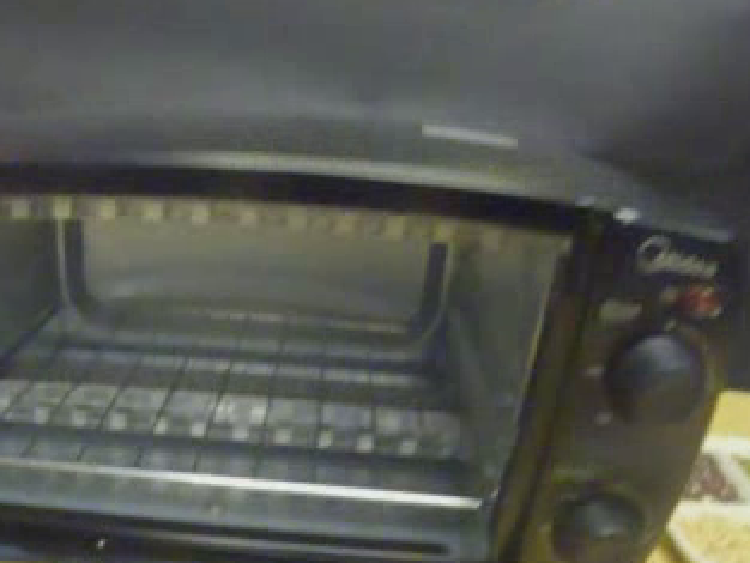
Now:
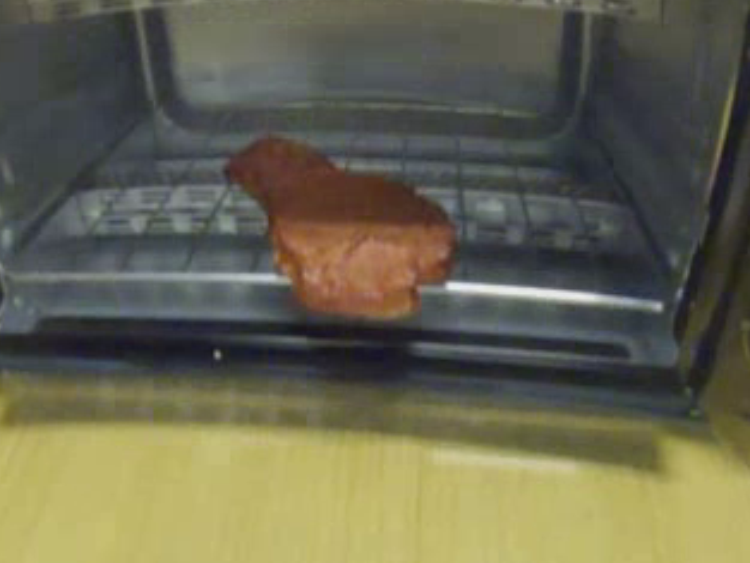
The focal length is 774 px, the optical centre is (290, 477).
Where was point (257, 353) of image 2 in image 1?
[135, 544]
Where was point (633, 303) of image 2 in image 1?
[460, 503]
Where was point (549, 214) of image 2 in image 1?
[397, 423]
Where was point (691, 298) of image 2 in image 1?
[500, 504]
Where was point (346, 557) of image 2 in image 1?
out of view
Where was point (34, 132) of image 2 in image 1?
out of view
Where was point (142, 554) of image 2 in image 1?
out of view
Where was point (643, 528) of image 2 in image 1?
out of view
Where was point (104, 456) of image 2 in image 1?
out of view
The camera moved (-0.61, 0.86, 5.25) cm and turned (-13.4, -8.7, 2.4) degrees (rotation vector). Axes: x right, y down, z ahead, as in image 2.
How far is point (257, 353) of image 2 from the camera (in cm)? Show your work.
Same point in image 1: (135, 544)
Lens distortion: too large to triangulate
Depth by eye ≈ 26.3 cm
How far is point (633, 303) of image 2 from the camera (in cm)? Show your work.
Same point in image 1: (460, 503)
Lens distortion: too large to triangulate
Depth by eye ≈ 24.8 cm
